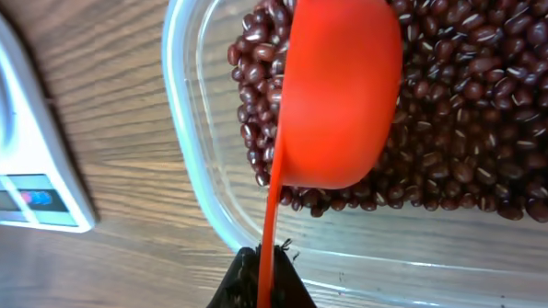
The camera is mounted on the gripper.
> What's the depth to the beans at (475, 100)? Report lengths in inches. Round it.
4
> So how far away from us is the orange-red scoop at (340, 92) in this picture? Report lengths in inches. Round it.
4
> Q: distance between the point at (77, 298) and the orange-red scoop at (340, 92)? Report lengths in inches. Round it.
15
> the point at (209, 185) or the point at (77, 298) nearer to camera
point at (209, 185)
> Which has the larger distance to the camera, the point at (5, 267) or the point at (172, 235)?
point at (5, 267)
